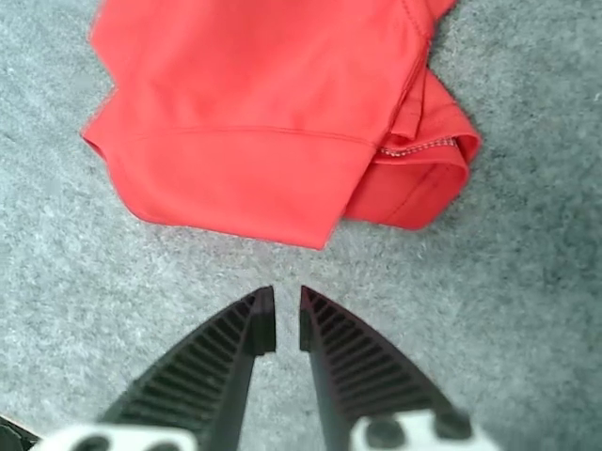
Between the spot at pixel x=106, y=402 and the spot at pixel x=382, y=48, the greater distance from the camera belongs to the spot at pixel x=106, y=402.
The distance between the lens and the spot at pixel x=209, y=389 is 3 inches.
In the real scene, the spot at pixel x=209, y=389 and the spot at pixel x=498, y=407 are separated by 7 inches, point to point.
The spot at pixel x=457, y=382 lies at roughly 8 inches from the camera.
